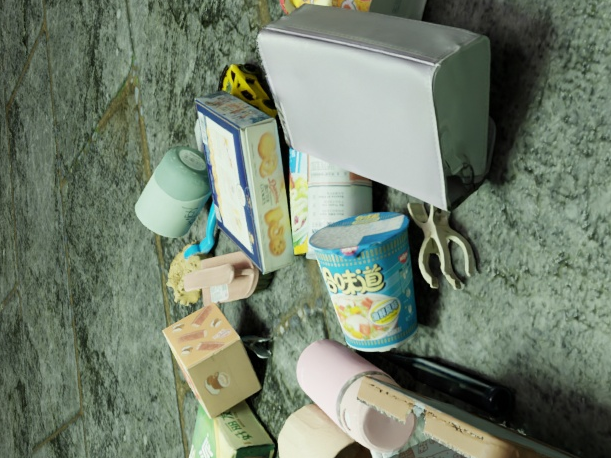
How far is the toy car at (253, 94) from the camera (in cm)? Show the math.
Edge pixels: (220, 82), (277, 114)
Physical size across the line of sight ~ 8.4 cm
Size in pixels = sqrt((277 - 220)**2 + (114 - 82)**2) = 65 px
Focal length ~ 920 px
Distance = focal length * physical size / size in pixels = 920 * 8.4 / 65 = 118.9 cm
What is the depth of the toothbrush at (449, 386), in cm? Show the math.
Edge pixels: (377, 353), (511, 415)
Physical size across the line of sight ~ 13.7 cm
Size in pixels = sqrt((511 - 377)**2 + (415 - 353)**2) = 148 px
Distance = focal length * physical size / size in pixels = 920 * 13.7 / 148 = 85.2 cm
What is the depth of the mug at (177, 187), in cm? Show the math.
Edge pixels: (200, 152), (150, 231)
Physical size across the line of sight ~ 12.9 cm
Size in pixels = sqrt((200 - 150)**2 + (231 - 152)**2) = 93 px
Distance = focal length * physical size / size in pixels = 920 * 12.9 / 93 = 127.6 cm
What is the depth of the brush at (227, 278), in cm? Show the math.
Edge pixels: (185, 288), (259, 270)
Physical size across the line of sight ~ 9.8 cm
Size in pixels = sqrt((259 - 185)**2 + (288 - 270)**2) = 76 px
Distance = focal length * physical size / size in pixels = 920 * 9.8 / 76 = 118.6 cm
